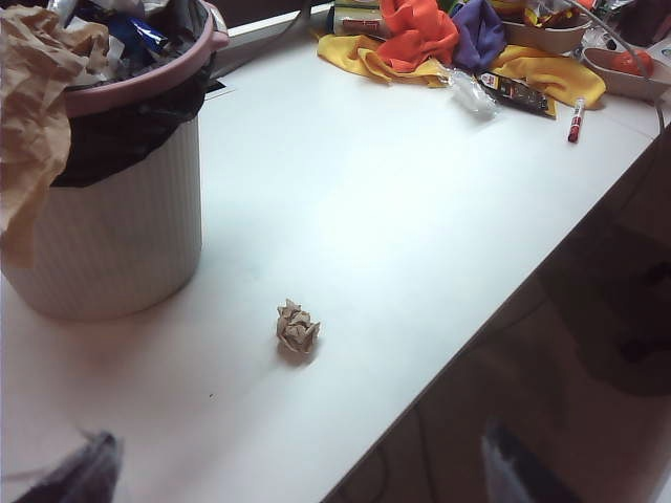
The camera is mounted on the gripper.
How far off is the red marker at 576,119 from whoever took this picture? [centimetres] ~85.2cm.
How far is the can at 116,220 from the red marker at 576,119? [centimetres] ~78.7cm.
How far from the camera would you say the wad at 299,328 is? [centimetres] ~46.9cm.
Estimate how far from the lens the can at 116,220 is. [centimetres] ~37.8cm.
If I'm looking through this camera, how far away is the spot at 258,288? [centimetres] ~52.6cm.
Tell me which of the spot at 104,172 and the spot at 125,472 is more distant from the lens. The spot at 125,472.
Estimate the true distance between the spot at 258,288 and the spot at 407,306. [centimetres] ~16.8cm.
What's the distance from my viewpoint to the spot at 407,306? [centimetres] ~53.6cm.
